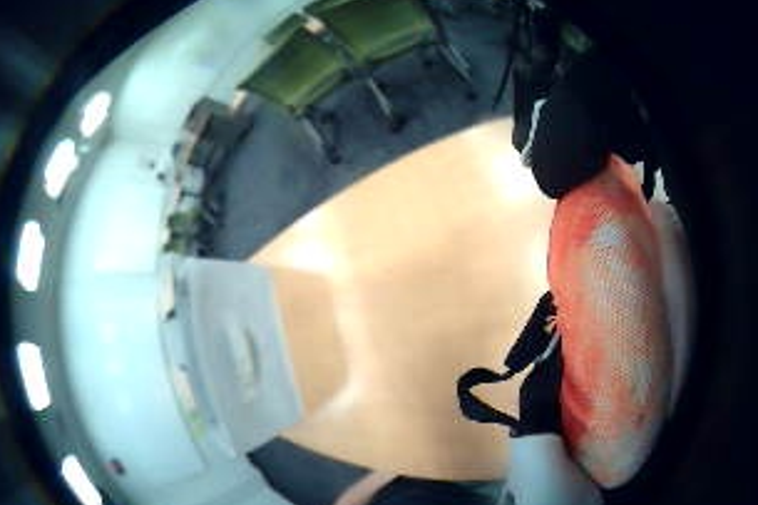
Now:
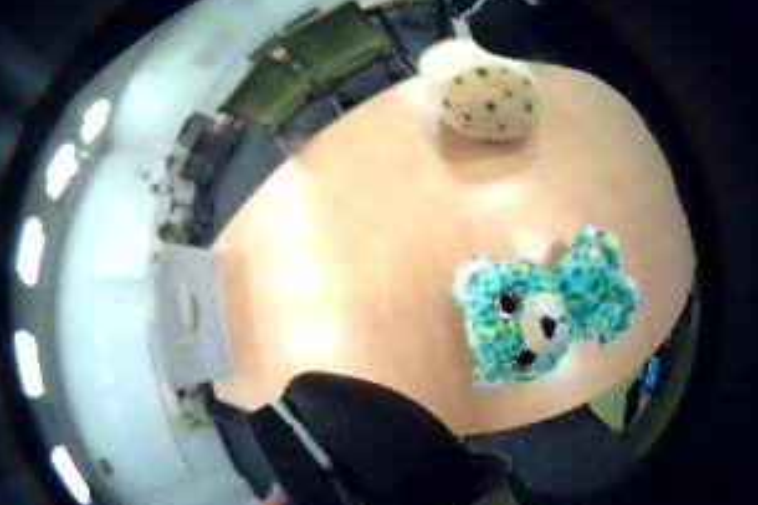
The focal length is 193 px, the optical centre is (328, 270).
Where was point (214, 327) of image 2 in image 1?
[288, 373]
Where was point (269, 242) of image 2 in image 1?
[406, 291]
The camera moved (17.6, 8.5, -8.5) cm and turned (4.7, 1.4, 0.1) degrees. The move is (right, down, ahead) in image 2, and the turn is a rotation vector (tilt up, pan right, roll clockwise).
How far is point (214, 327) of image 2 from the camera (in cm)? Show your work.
Same point in image 1: (288, 373)
Lens distortion: too large to triangulate
Depth by eye ≈ 38.6 cm
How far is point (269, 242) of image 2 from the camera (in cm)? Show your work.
Same point in image 1: (406, 291)
Lens distortion: small
Without the rotation = (406, 291) rotated by (-4.7, -1.4, -0.1) degrees = (402, 307)
Disparity in x = 402 - 269 = 133 px
Pixels from centre = 402 - 328 = 74 px
Depth = (focal length · move right - pixels from centre · move ahead) / disparity = (193 · 17.6 - 74 · (-8.5)) / 133 = (3396.8 - (-629)) / 133 = 4025.8 / 133 = 30.3 cm
